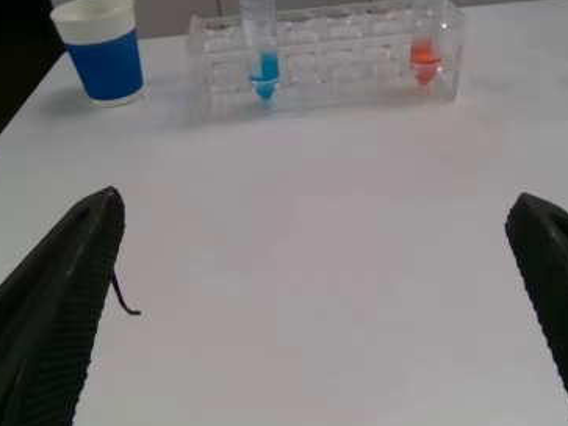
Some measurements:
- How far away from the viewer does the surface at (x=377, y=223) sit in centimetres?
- 34.5 centimeters
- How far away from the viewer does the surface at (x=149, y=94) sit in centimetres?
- 52.5 centimeters
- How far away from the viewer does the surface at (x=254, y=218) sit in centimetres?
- 35.7 centimeters
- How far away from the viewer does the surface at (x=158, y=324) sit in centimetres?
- 28.8 centimeters
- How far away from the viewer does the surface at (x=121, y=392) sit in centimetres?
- 25.6 centimeters
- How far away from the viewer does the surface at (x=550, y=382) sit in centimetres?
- 24.4 centimeters
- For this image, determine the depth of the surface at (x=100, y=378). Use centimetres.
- 26.3 centimeters
